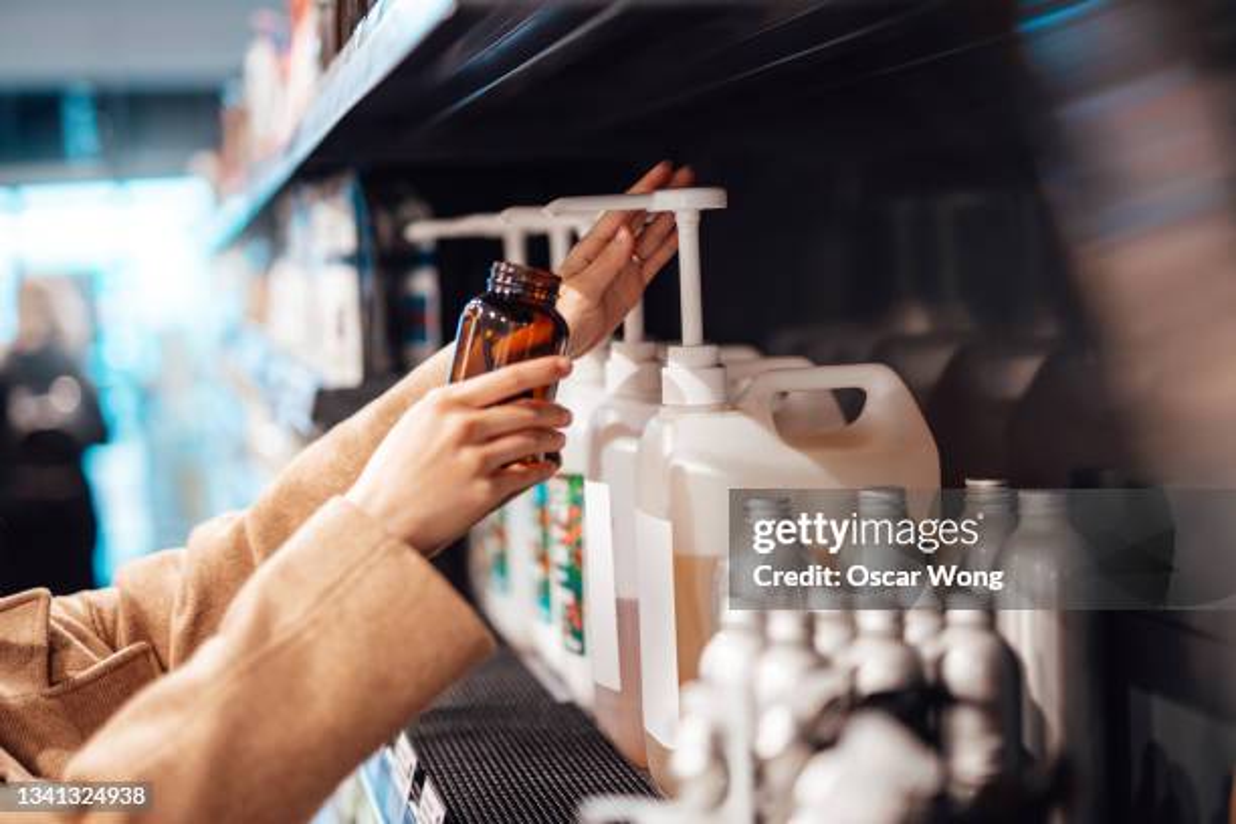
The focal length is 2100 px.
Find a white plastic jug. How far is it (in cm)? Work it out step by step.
Pixel: (616, 544)
Endpoints: (616, 746), (625, 342)
Size in the image = √((625 - 616)² + (746 - 342)²) = 404 px
Physical size ≈ 32.0 cm
Distance = focal length · physical size / size in the image = 2100 · 32.0 / 404 = 166.3 cm
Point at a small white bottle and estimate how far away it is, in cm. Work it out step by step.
Pixel: (978, 703)
Endpoints: (974, 610), (980, 790)
Size in the image = √((980 - 974)² + (790 - 610)²) = 180 px
Physical size ≈ 10.4 cm
Distance = focal length · physical size / size in the image = 2100 · 10.4 / 180 = 121.3 cm
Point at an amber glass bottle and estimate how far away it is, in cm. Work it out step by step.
Pixel: (509, 324)
Endpoints: (453, 382), (552, 273)
Size in the image = √((552 - 453)² + (382 - 273)²) = 147 px
Physical size ≈ 9.3 cm
Distance = focal length · physical size / size in the image = 2100 · 9.3 / 147 = 132.9 cm
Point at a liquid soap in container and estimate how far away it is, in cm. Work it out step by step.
Pixel: (736, 459)
Endpoints: (659, 782), (724, 192)
Size in the image = √((724 - 659)² + (782 - 192)²) = 594 px
Physical size ≈ 41.4 cm
Distance = focal length · physical size / size in the image = 2100 · 41.4 / 594 = 146.4 cm
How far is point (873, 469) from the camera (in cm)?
147.5
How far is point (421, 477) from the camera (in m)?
1.29
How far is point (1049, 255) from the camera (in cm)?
155.7
